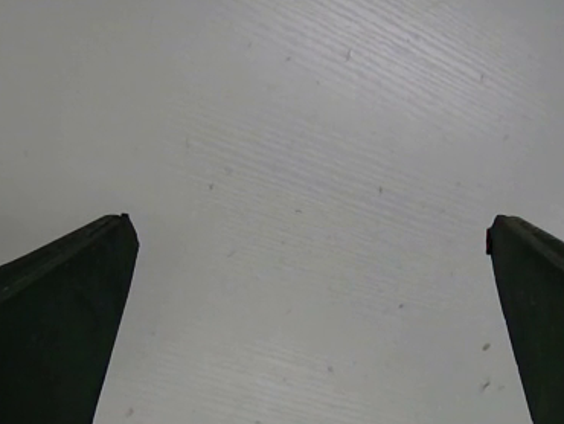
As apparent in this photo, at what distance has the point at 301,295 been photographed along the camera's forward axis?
1.144 ft

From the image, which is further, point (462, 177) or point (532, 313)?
point (462, 177)

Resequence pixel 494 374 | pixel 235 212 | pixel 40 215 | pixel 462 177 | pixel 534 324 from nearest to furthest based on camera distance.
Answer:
pixel 534 324 → pixel 40 215 → pixel 235 212 → pixel 462 177 → pixel 494 374

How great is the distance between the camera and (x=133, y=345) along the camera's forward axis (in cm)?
33.1

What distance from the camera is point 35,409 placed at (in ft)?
0.356

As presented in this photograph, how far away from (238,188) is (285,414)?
0.451 ft

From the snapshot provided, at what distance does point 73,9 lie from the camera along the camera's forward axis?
29.2cm

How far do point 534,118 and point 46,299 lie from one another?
33.3cm

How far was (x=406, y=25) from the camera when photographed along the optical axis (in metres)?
0.333

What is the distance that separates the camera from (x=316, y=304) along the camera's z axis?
1.155 ft

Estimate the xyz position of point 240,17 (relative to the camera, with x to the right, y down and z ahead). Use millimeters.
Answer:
(-22, -103, 311)

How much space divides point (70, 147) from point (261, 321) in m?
0.139

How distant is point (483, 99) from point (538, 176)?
0.065m

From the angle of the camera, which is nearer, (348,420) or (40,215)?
(40,215)

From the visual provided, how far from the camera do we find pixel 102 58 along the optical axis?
299 millimetres

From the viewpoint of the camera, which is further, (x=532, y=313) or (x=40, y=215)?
(x=40, y=215)

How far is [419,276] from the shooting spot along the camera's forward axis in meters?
0.365

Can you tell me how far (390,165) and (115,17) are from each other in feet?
0.558

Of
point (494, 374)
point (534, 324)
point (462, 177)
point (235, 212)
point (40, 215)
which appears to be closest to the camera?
point (534, 324)

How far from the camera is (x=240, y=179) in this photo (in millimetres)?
327

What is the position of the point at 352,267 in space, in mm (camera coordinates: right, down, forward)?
(42, 32, 353)

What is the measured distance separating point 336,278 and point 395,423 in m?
0.106

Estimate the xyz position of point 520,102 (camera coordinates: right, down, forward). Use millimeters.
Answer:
(150, -68, 360)
